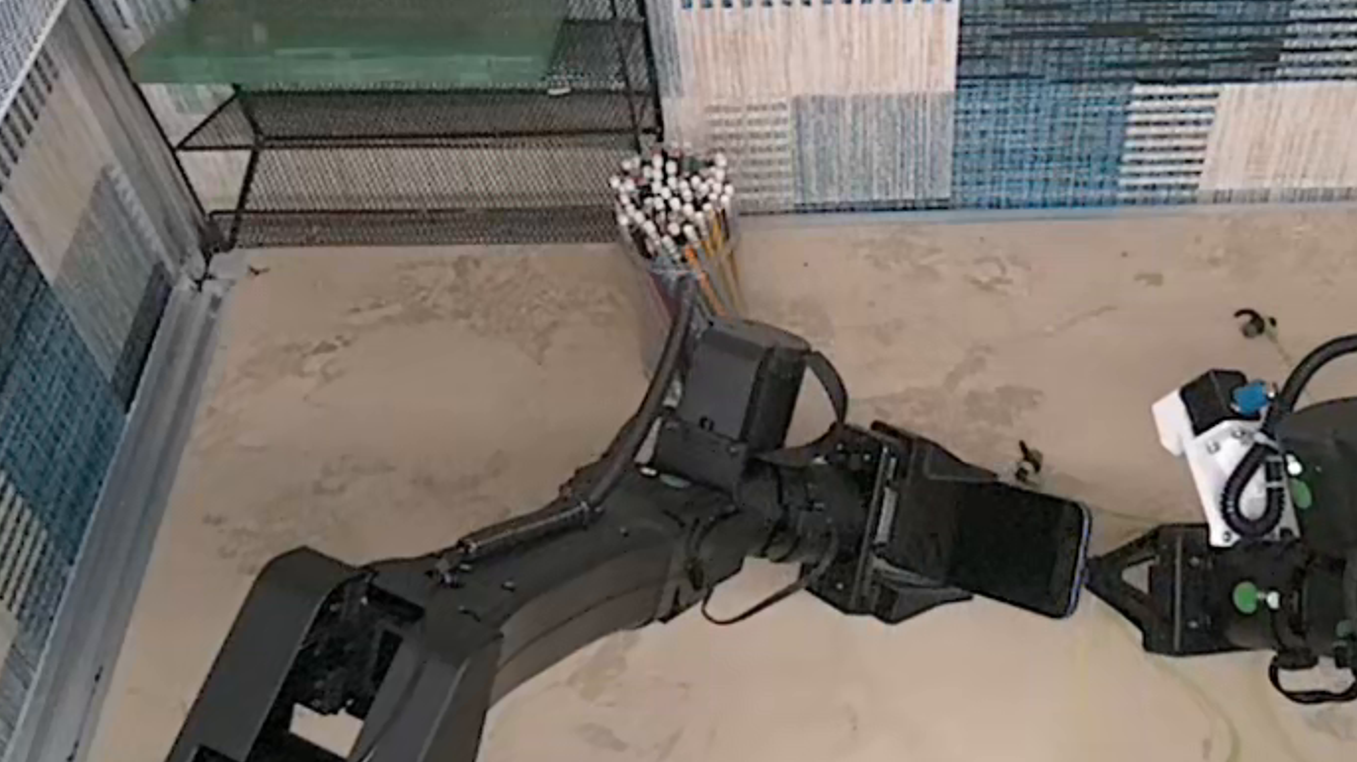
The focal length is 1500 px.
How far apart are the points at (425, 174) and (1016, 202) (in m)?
0.491
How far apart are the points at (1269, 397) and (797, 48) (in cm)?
52.2
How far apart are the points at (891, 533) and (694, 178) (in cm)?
29.8
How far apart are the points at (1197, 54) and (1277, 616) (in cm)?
56.1
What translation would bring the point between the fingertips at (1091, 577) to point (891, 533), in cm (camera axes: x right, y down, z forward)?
-11.5, -2.8, -2.3
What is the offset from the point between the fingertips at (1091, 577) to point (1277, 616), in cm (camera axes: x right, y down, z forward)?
7.1, 0.2, -12.5
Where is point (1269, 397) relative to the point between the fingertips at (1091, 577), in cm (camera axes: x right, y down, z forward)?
8.0, -10.5, -7.9
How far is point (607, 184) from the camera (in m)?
0.999
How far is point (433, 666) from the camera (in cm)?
51.8
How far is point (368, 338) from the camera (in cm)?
116.4
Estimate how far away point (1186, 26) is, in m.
1.138
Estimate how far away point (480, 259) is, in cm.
121.5
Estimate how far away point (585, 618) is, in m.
0.640
